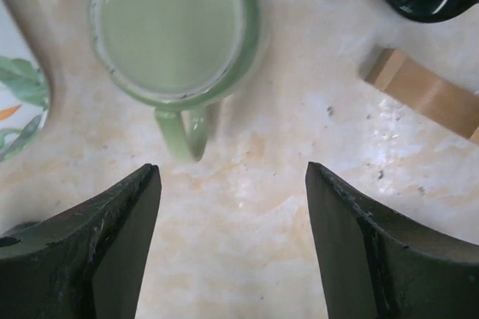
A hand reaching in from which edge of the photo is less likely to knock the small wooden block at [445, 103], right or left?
left

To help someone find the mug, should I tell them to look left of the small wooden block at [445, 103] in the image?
yes

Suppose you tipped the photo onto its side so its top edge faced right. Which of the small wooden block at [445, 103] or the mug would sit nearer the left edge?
the small wooden block

